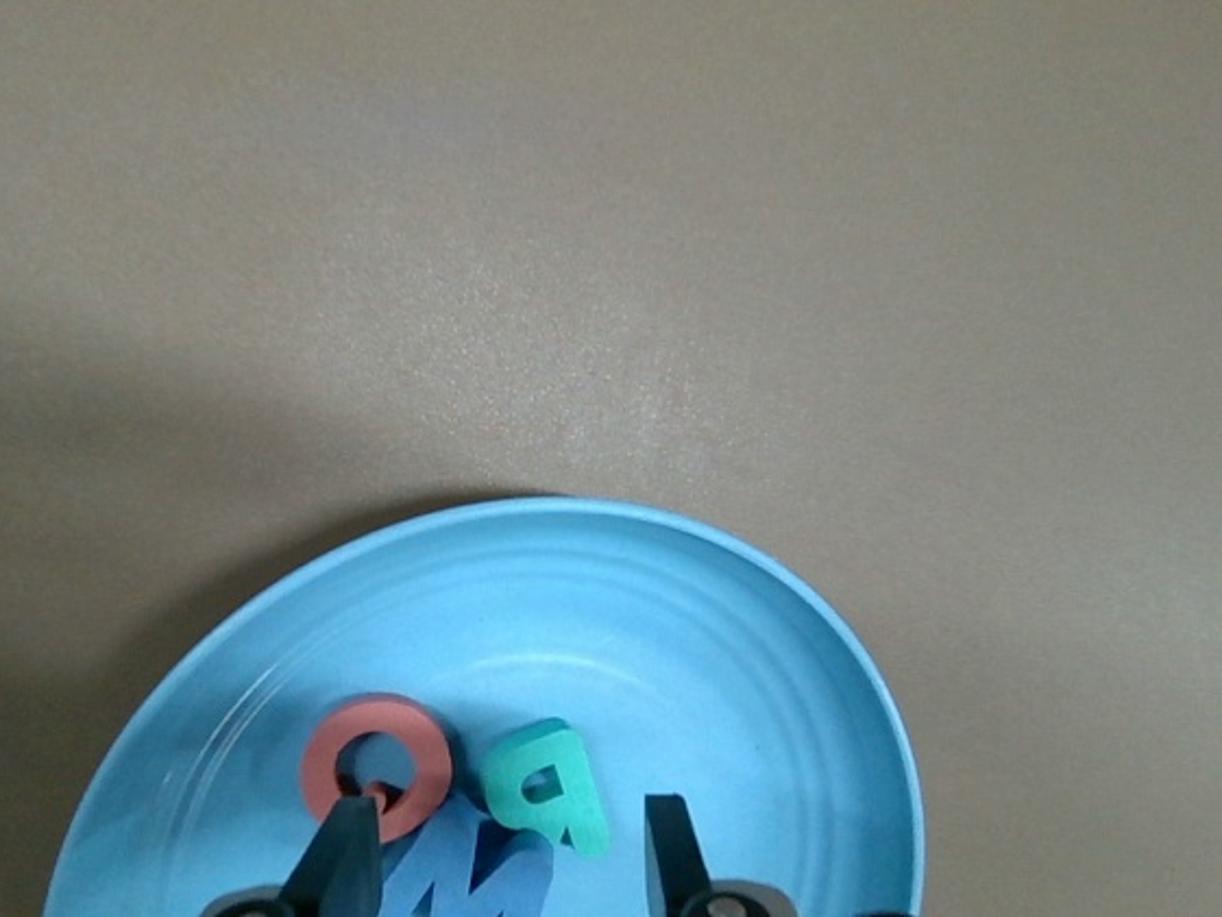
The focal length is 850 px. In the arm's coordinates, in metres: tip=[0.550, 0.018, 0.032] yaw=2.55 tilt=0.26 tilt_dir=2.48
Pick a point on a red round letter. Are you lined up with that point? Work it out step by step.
Red round letter: pixel (382, 763)
Going straight down, the gripper lands at: (487, 780)
Gap right in the image: about -0.023 m
Gap up in the image: about 0.005 m
Image right, in the arm's axes = (cos(yaw), sin(yaw)) = (cos(2.55), sin(2.55)) = (-0.830, 0.558)
Image up, in the arm's axes = (-sin(yaw), cos(yaw)) = (-0.558, -0.830)
Move = gap right * image right + gap up * image up = -0.023 * (-0.830, 0.558) + 0.005 * (-0.558, -0.830) = (0.016, -0.017) m
New position = tip + move = (0.550, 0.018) + (0.016, -0.017) = (0.566, 0.001) m
Length of the move = sqrt(0.016^2 + (-0.017)^2) = 0.023 m
Lined up (within 0.02 m)? 0.023 >= 0.02, so no
